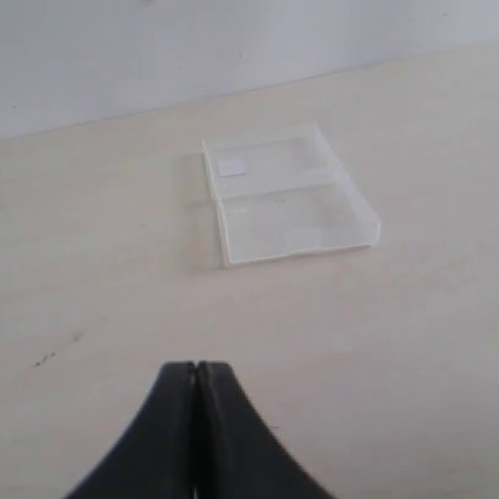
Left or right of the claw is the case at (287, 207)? right
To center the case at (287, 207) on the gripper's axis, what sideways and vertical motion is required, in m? 0.07 right, 0.07 down
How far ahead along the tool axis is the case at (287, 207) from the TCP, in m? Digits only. 0.36
